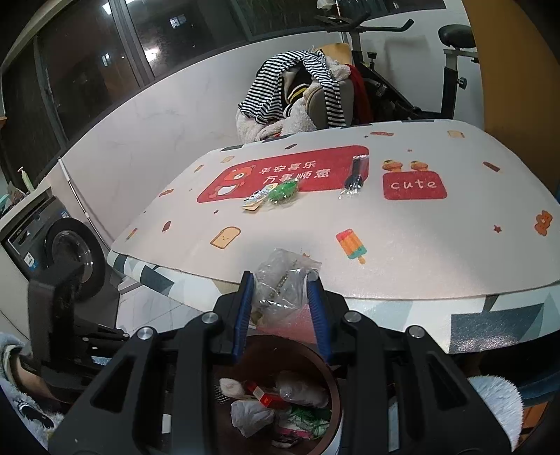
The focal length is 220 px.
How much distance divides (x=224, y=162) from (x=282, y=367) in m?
0.601

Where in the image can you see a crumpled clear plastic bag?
(283, 280)

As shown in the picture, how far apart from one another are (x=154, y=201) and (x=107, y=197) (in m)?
0.812

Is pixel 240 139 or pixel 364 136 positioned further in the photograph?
pixel 240 139

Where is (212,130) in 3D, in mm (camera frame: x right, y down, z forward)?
(-406, -558, 1155)

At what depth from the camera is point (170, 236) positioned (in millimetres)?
393

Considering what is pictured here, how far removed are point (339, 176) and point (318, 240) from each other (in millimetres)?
149

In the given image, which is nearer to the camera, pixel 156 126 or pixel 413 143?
pixel 413 143

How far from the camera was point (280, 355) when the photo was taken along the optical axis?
14.54 inches

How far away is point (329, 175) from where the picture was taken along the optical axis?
36.0 cm

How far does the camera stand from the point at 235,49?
3.157 feet

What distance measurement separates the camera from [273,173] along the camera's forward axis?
449mm

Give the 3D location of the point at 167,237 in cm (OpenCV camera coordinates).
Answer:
(-23.0, 2.6, 39.5)

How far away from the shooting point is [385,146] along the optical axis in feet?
1.257

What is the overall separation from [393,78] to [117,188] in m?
1.890

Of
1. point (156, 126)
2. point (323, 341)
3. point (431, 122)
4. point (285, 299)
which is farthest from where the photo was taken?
point (156, 126)

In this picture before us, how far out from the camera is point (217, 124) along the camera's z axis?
1.149 m

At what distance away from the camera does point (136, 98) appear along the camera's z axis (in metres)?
0.868
